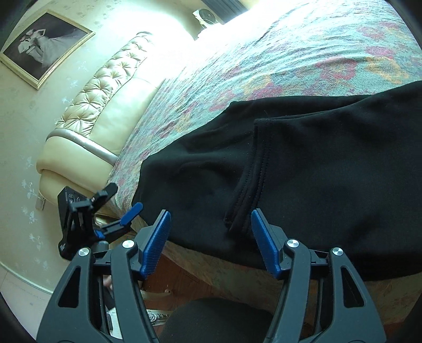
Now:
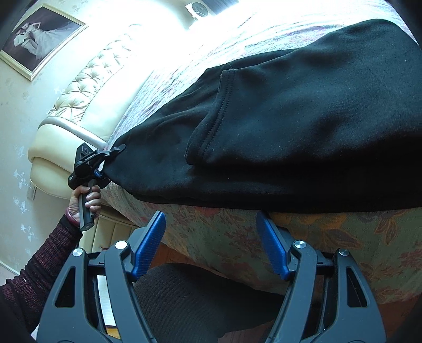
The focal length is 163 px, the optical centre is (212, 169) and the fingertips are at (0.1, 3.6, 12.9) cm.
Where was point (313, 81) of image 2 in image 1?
[357, 162]
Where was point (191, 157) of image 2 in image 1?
[235, 230]
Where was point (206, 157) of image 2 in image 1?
[249, 234]
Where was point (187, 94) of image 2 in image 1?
[212, 130]
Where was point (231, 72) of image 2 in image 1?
[269, 123]
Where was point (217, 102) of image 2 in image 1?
[256, 164]
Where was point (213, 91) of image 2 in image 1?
[244, 135]
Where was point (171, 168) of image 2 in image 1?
[204, 223]
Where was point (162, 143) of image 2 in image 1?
[189, 188]
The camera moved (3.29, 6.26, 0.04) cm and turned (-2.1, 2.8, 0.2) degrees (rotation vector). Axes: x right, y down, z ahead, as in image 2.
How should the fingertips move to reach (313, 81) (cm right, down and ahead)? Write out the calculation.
Same point in image 1: (357, 162)
Lens distortion: too large to triangulate
Estimated depth ≈ 10.0 cm
Right of the camera ≈ 8.4 cm
Down from the camera ≈ -7.3 cm
Offset = (right, down, depth) - fingertips = (8.4, -7.3, 10.0) - (0.1, 3.6, 12.9) = (8.3, -10.9, -2.9) cm
Between the fingers? no
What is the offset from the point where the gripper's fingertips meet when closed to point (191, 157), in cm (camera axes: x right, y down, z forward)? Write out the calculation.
Same point in image 1: (235, 230)
Lens distortion: small
Without the rotation = (235, 230) rotated by (2.1, -2.8, -0.2) degrees = (227, 223)
Disparity in y = 223 - 157 = 66 px
Pixels from centre = 223 - 169 = 54 px
Depth = (focal length · move down - pixels from centre · move ahead) / disparity = (163 · 6.26 - 54 · 0.04) / 66 = (1020.38 - 2.16) / 66 = 1018.22 / 66 = 15.4 cm
Right of the camera = (x - centre x) · depth / focal length = (191 - 212) · 15.4 / 163 = -2.0 cm
Down from the camera = (y - centre y) · depth / focal length = (157 - 169) · 15.4 / 163 = -1.1 cm
Offset = (right, down, depth) - fingertips = (-2.0, -1.1, 15.4) - (0.1, 3.6, 12.9) = (-2.1, -4.7, 2.5) cm
Between the fingers? no
